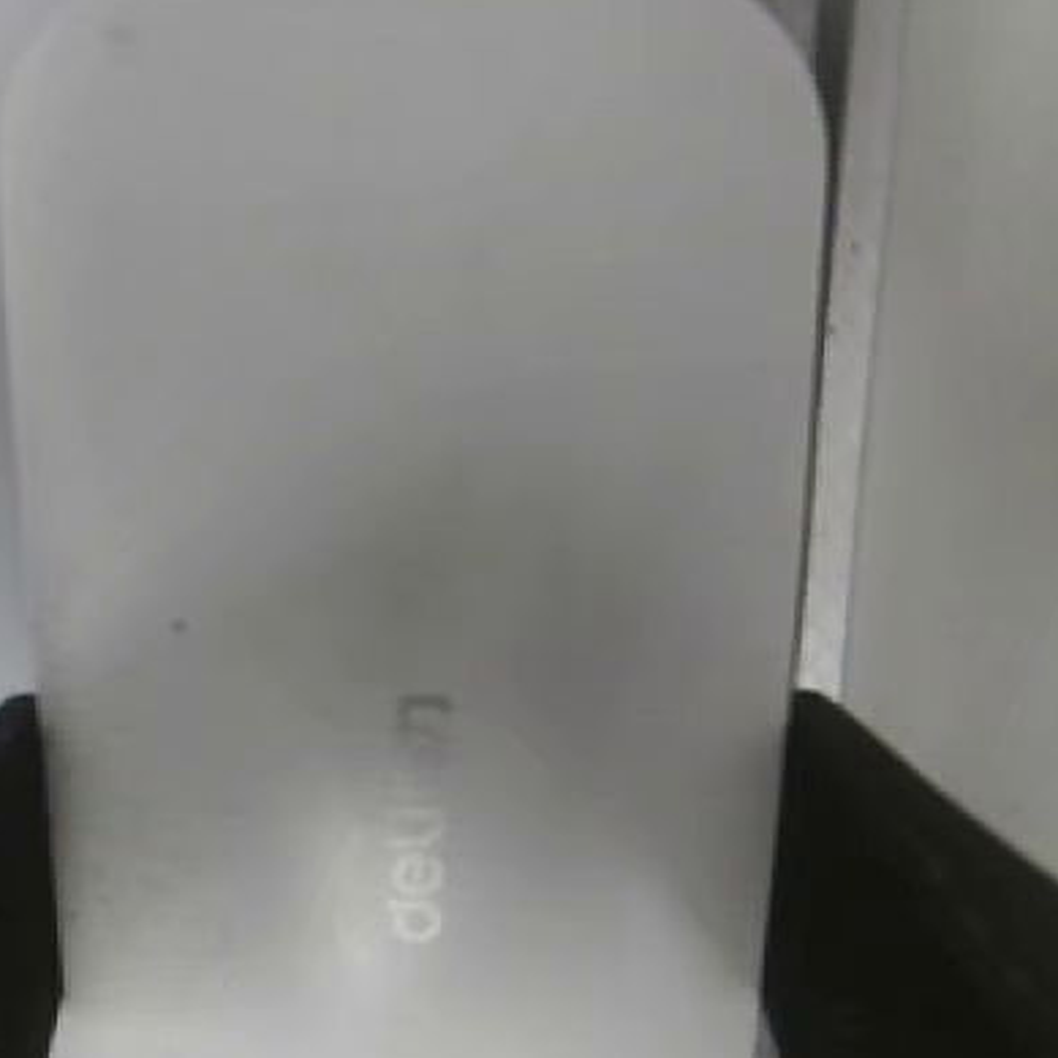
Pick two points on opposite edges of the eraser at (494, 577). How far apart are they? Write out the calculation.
Physical size ≈ 5.9 cm
Opposite edges: (33, 577), (795, 577)
Apparent size = 795 − 33 = 762 px
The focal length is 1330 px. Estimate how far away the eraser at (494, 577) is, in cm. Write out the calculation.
Distance = focal length × physical size ÷ apparent size = 1330 × 5.9 ÷ 762 = 10.3 cm
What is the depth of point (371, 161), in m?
0.096
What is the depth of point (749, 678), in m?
0.106
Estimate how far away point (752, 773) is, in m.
0.111
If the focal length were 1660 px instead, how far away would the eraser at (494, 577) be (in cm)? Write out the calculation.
Distance = focal length × physical size ÷ apparent size = 1660 × 5.9 ÷ 762 = 12.9 cm
